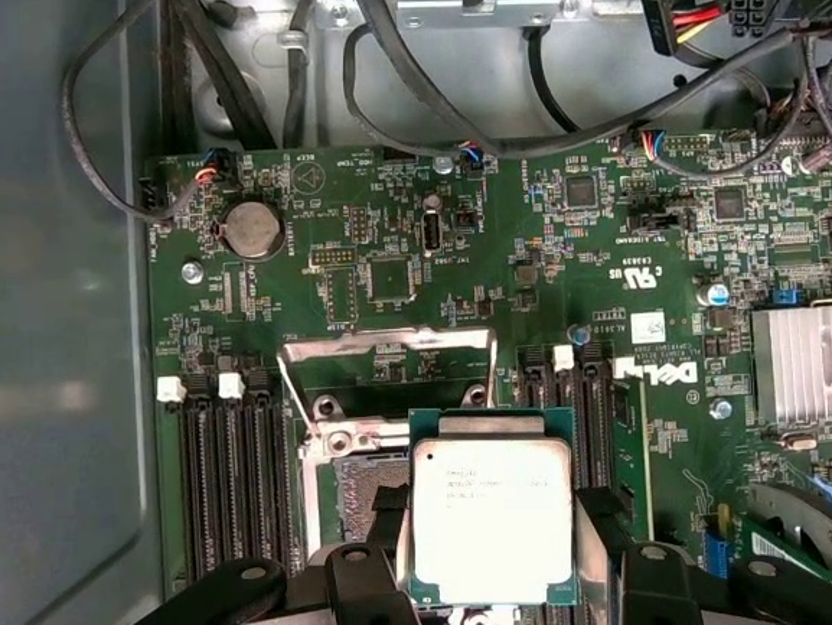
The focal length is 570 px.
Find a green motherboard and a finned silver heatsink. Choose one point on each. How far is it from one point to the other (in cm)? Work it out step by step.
Green motherboard: pixel (431, 257), depth ≈ 21.4 cm
Finned silver heatsink: pixel (819, 360), depth ≈ 20.8 cm
Gap in the image plane ≈ 14.8 cm
Depth gap = 21.4 - 20.8 = 0.6 cm
Total distance = √(gap in the image plane² + depth gap²) = √(14.8² + 0.6²) = 14.8 cm
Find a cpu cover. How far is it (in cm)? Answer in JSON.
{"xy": [388, 351], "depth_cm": 21.2}
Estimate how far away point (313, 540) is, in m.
0.207
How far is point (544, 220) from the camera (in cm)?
21.7
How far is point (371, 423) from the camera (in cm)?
20.4
